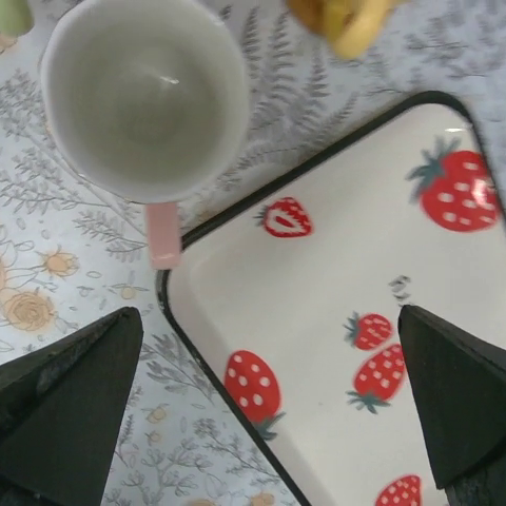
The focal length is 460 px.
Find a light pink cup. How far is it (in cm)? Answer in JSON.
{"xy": [144, 83], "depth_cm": 24.5}
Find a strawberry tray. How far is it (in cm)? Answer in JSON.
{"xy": [371, 234], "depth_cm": 35.1}
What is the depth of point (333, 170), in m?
0.329
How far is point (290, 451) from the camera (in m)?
0.379
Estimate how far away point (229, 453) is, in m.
0.370
